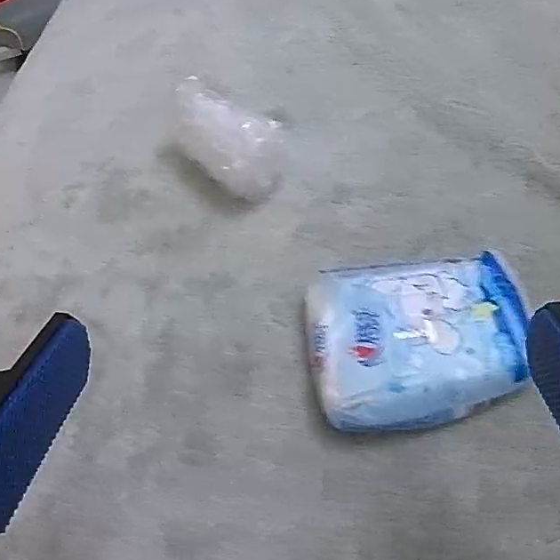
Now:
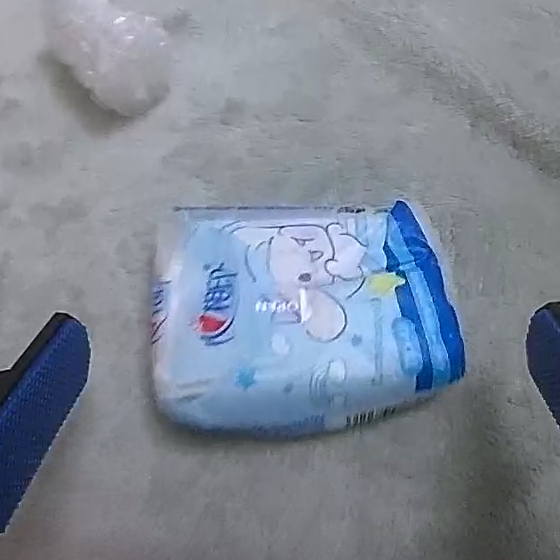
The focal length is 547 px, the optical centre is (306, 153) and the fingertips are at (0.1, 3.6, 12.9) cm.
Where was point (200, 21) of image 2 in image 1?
[296, 117]
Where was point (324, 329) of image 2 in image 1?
[447, 346]
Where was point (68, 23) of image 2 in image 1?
[195, 126]
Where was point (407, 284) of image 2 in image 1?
[499, 308]
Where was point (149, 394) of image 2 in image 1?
[317, 410]
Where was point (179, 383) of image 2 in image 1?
[346, 396]
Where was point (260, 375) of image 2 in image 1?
[406, 383]
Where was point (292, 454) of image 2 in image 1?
[426, 441]
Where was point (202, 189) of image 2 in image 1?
[332, 256]
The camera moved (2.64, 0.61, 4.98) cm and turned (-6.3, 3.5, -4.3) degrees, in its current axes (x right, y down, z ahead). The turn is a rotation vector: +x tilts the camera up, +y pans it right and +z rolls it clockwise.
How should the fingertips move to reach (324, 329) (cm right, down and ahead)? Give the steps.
Same point in image 1: (447, 346)
Lens distortion: too large to triangulate
Estimated depth ≈ 11.9 cm
Right of the camera ≈ 0.4 cm
Down from the camera ≈ 4.0 cm
From the fingertips = (right, down, depth) − fingertips = (0.4, 4.0, 11.9) − (0.1, 3.6, 12.9) = (0.3, 0.4, -1.0) cm
If I closed now, would that point be between the fingertips? yes
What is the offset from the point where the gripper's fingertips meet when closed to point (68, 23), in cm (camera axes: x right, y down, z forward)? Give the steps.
Same point in image 1: (195, 126)
Lens distortion: too large to triangulate
Estimated depth ≈ 18.7 cm
Right of the camera ≈ -8.9 cm
Down from the camera ≈ -4.9 cm
From the fingertips = (right, down, depth) − fingertips = (-8.9, -4.9, 18.7) − (0.1, 3.6, 12.9) = (-9.0, -8.5, 5.8) cm
If I closed now, would that point be between the fingertips? no
